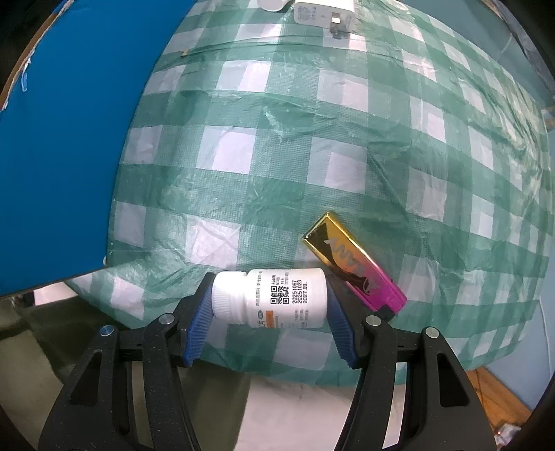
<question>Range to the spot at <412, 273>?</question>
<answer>11.4 cm.</answer>
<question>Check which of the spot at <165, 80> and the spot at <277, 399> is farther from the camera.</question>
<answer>I think the spot at <277, 399>.</answer>
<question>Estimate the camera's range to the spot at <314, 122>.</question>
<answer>Roughly 11.9 cm from the viewpoint.</answer>
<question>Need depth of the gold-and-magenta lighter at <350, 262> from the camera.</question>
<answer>11.0 cm from the camera.</answer>
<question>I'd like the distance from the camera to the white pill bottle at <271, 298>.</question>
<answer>10.0 cm or so.</answer>
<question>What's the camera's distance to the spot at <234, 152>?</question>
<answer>Around 12.4 cm.</answer>
